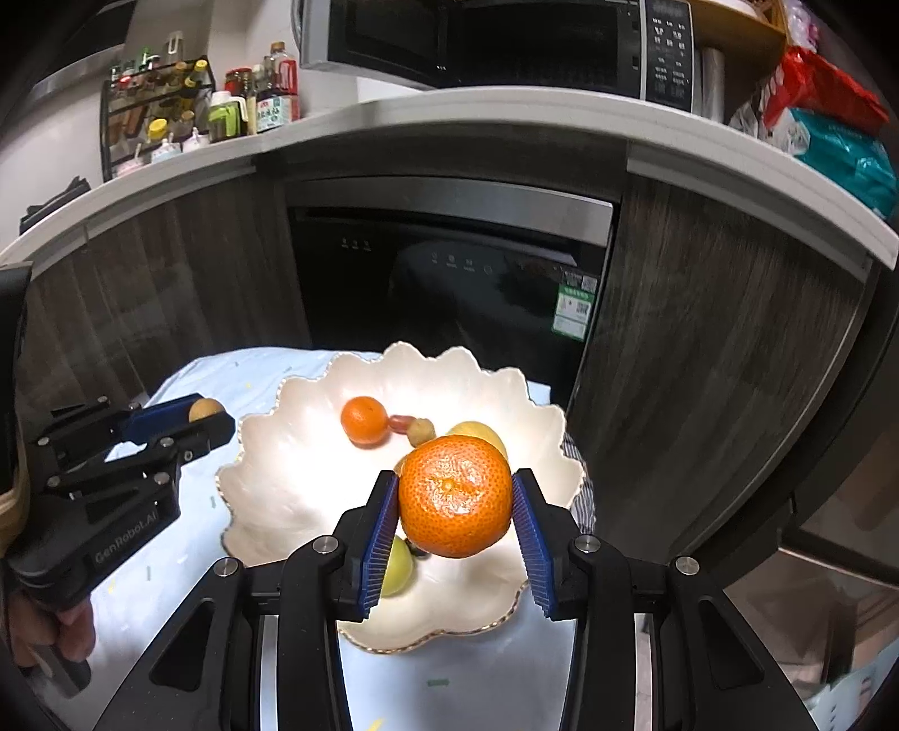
Along the camera axes (x right, y down, z forward), how far is the mandarin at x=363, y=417 from the camera in each direction? Give signed values in mm.
=> (-83, 27, 310)
